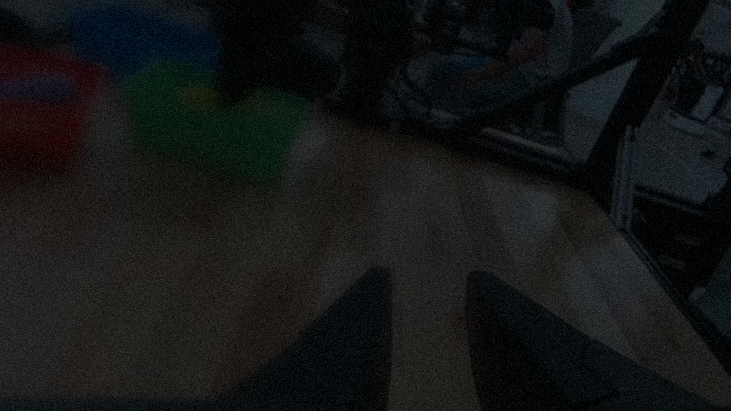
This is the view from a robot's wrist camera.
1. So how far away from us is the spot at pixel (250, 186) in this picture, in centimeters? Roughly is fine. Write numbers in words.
forty-eight centimetres
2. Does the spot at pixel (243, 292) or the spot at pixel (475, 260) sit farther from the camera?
the spot at pixel (475, 260)
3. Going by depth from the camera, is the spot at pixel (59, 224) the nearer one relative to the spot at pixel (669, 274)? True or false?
true
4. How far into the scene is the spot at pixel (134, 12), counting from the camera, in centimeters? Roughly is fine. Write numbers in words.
sixty-six centimetres
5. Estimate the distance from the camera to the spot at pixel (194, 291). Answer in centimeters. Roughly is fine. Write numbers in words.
thirty-four centimetres
